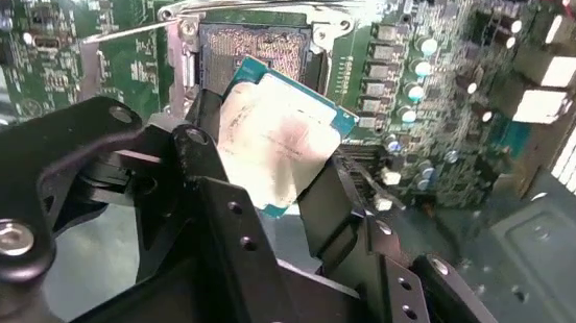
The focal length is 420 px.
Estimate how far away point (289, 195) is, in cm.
15.9
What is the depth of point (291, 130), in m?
0.145
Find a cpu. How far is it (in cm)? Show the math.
Location: (279, 141)
Edge pixels: (220, 111), (320, 169)
Size in pixels = sqrt((320 - 220)^2 + (169 - 111)^2) = 116 px
True size: about 4.2 cm
Depth = focal length * true size / size in pixels = 420 * 4.2 / 116 = 15.2 cm
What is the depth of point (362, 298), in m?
0.096
